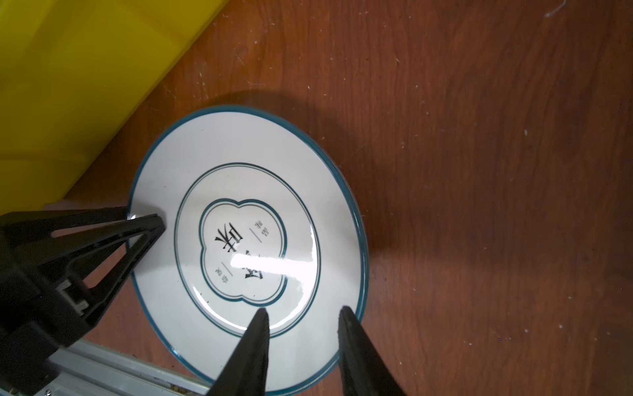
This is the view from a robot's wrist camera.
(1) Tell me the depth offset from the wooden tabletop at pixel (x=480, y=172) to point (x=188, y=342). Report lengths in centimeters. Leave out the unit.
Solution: 5.3
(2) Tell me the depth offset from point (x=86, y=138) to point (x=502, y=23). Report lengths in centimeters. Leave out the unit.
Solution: -7.6
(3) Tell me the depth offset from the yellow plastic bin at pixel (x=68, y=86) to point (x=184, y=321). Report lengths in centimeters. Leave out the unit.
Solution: 3.9
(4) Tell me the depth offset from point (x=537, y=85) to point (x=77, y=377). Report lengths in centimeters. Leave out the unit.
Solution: 15.5
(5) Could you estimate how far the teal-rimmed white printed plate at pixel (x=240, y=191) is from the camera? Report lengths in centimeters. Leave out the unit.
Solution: 16.8
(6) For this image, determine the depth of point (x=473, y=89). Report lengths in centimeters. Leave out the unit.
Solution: 13.4
